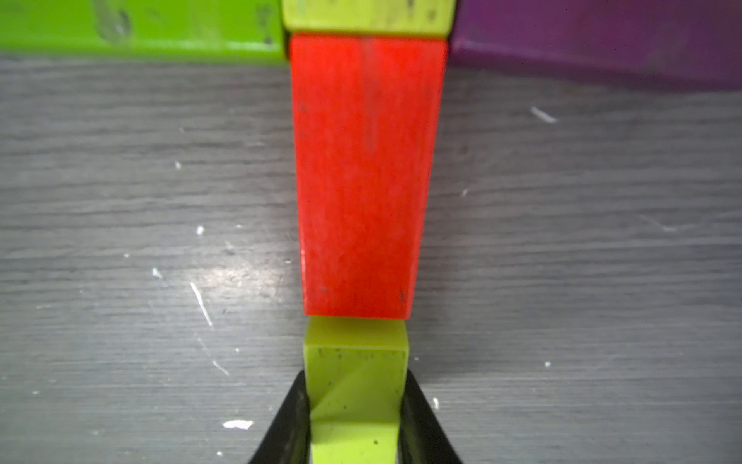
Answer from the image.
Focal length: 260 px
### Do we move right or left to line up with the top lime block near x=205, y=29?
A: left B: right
A

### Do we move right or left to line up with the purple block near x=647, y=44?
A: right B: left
A

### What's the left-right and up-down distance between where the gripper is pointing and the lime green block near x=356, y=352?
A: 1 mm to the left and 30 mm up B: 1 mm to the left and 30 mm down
A

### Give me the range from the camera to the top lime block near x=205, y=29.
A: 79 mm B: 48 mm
B

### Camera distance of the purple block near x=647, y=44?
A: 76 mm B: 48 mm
B

